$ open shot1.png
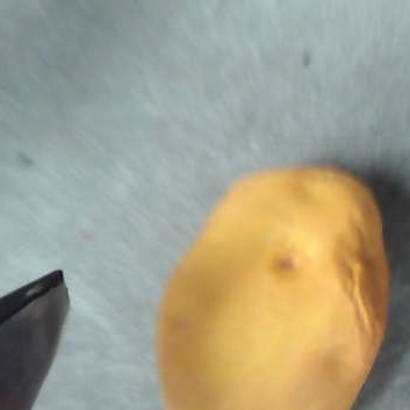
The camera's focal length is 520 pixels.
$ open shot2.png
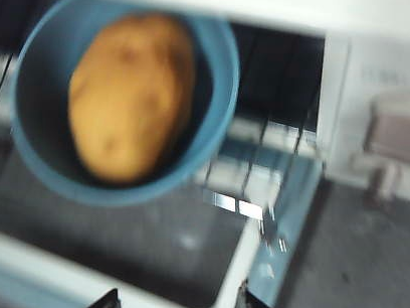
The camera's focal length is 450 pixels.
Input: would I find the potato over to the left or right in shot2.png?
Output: left
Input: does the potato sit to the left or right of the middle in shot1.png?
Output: right
